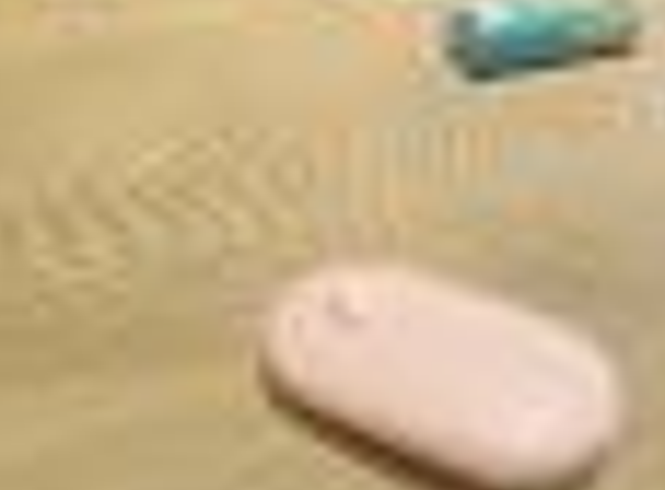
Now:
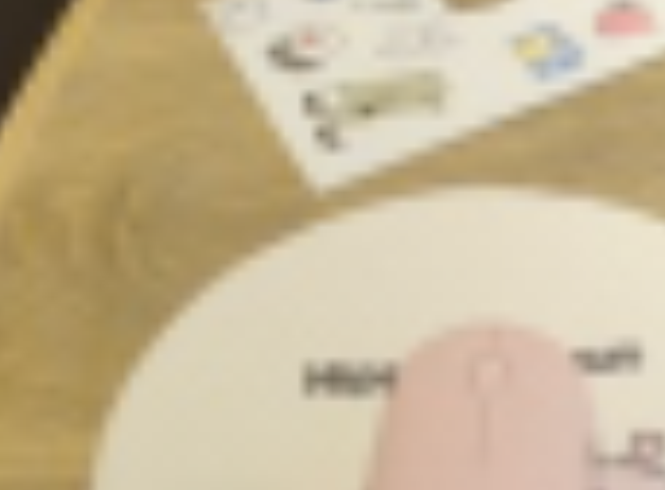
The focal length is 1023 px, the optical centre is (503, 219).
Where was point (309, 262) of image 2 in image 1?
out of view
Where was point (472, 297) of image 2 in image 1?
out of view
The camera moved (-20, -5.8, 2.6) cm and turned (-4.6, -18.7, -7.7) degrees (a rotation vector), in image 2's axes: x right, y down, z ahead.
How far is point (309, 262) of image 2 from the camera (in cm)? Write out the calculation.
In image 1: out of view, so can't triangulate
Estimated depth ≈ 34.7 cm
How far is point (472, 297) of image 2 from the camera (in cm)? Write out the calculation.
In image 1: out of view, so can't triangulate
Estimated depth ≈ 33.5 cm
